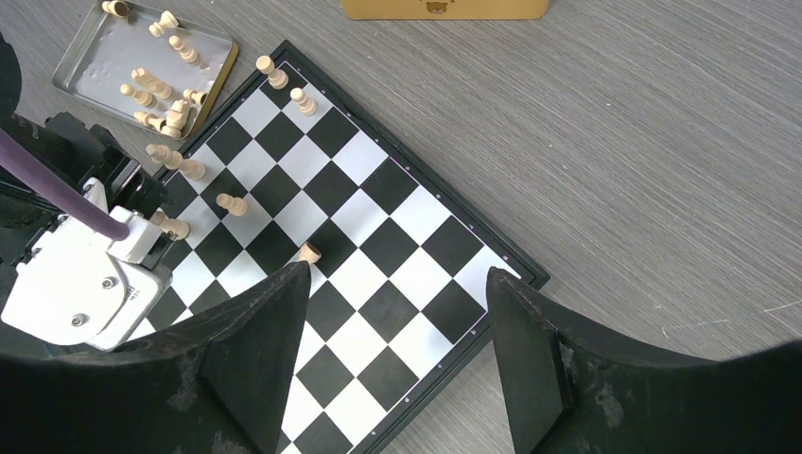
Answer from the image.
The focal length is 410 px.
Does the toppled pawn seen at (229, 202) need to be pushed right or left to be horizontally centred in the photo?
right
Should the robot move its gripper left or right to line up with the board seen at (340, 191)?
left
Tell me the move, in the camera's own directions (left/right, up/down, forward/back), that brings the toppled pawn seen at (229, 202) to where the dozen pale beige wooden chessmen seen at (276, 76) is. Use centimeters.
3.1 to the right, then 11.5 up, then 2.7 forward
